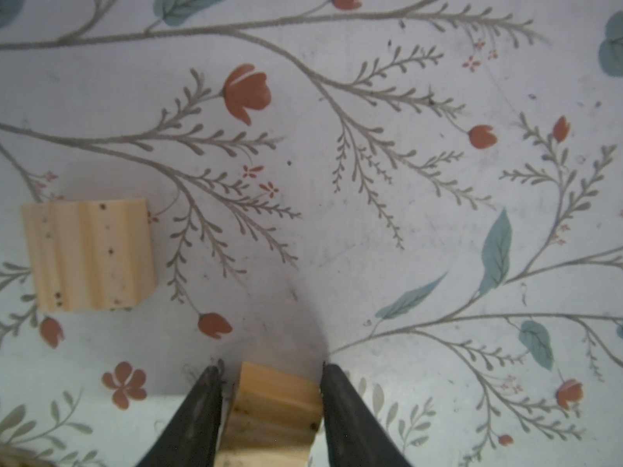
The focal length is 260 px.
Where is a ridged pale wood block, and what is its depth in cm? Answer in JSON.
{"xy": [88, 239], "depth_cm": 7.4}
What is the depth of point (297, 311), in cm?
9.5
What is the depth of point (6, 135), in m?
0.083
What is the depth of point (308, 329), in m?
0.097
